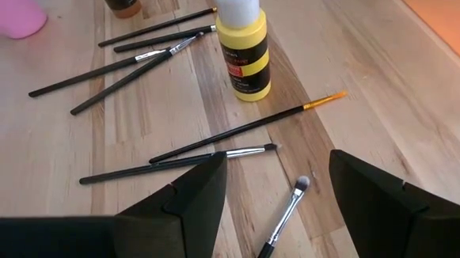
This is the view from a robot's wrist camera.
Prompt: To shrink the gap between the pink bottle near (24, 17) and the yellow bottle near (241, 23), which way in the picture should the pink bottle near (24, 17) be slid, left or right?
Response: right

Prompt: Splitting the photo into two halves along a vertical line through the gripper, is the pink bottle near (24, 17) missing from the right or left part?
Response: right

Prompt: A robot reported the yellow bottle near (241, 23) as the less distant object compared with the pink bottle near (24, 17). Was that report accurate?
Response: yes

